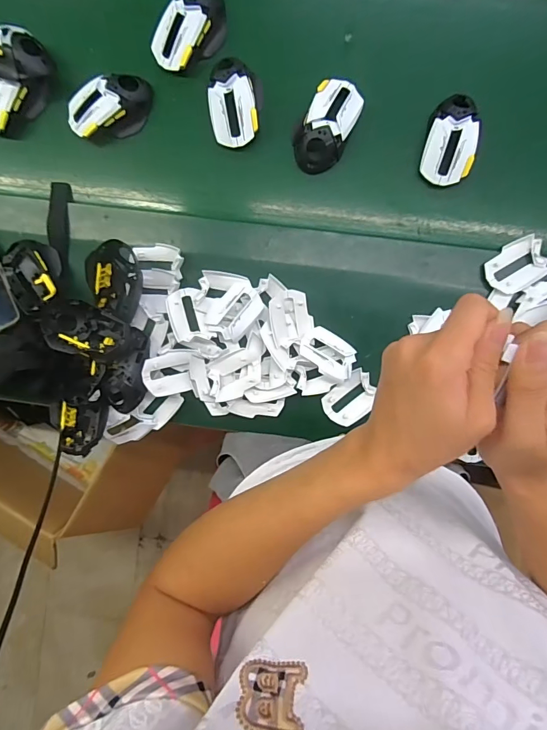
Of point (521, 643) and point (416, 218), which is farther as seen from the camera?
point (416, 218)

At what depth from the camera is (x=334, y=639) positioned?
24.8 centimetres

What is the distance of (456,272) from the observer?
55.0 cm

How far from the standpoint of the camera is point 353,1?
53.7 cm

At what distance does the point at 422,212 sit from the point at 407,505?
0.394 m

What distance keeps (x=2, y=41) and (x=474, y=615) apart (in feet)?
2.564

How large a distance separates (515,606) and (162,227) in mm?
565

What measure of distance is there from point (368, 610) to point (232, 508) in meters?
0.116

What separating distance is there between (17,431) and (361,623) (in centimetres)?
91.8

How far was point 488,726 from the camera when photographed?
7.86 inches

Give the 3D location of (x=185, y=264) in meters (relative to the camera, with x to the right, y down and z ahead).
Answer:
(-0.125, -0.142, 0.571)

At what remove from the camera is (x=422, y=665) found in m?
0.230

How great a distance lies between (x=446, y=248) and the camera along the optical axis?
0.550 m

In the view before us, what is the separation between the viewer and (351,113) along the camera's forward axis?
52.8 cm

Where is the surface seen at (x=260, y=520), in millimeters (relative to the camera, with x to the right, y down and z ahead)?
(-10, 114, 296)

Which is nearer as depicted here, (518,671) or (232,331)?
(518,671)

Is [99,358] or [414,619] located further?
[99,358]

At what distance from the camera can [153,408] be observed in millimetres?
601

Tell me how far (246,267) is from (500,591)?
45.4 cm

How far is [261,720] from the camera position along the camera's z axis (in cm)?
20.1

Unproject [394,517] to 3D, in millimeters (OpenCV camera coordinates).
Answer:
(102, 128, 339)
